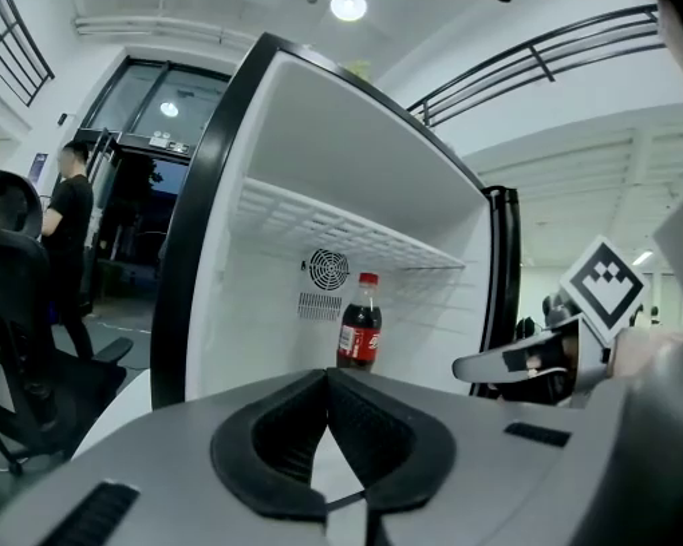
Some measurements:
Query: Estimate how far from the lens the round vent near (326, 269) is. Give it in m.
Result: The depth is 0.368 m.
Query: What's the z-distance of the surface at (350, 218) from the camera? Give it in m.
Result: Roughly 0.200 m from the viewpoint.
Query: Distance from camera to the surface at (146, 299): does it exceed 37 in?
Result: Yes.
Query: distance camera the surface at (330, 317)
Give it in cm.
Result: Somewhere near 38.0 cm.
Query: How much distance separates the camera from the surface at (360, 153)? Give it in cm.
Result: I'd estimate 23.5 cm.
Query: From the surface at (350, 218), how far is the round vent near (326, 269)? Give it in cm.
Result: ~17.8 cm
